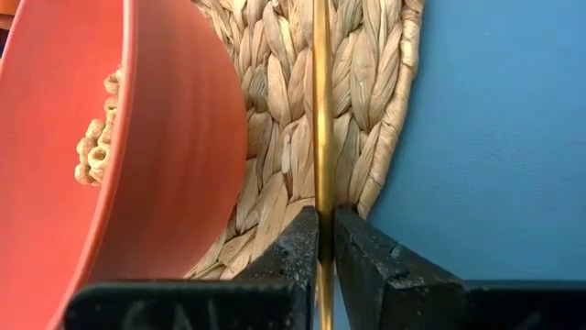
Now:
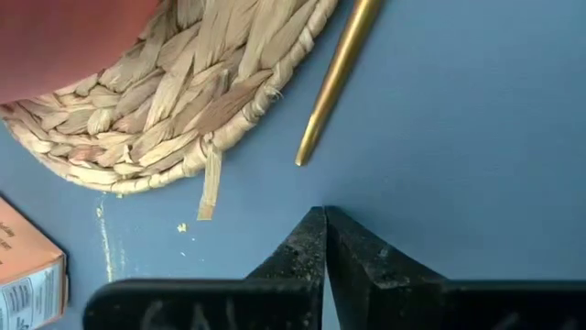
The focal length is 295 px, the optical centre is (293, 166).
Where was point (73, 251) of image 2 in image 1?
out of view
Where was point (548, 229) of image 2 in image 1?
out of view
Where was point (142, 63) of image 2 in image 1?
[208, 258]
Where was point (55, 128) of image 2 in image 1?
hidden
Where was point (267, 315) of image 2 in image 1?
on the gripper
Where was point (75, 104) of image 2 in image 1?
hidden
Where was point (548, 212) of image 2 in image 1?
out of view
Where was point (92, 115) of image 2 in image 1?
hidden
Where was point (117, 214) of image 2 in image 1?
out of view
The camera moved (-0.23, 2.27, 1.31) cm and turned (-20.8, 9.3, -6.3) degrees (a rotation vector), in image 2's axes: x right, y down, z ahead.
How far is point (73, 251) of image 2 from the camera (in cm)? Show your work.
Match in image 1: out of view, so can't triangulate
Estimated depth ≈ 18.7 cm
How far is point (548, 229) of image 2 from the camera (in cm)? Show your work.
Match in image 1: out of view, so can't triangulate
Estimated depth ≈ 6.7 cm
